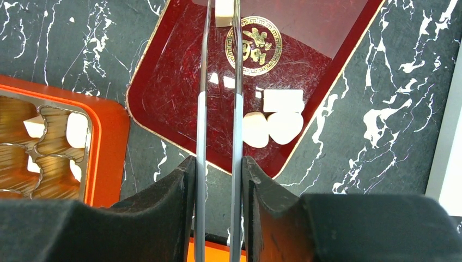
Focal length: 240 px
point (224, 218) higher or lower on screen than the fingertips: lower
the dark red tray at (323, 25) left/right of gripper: right
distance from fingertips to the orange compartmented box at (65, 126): 7 inches
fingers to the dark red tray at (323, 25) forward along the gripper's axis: 5 inches
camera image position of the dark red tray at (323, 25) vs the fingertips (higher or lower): higher
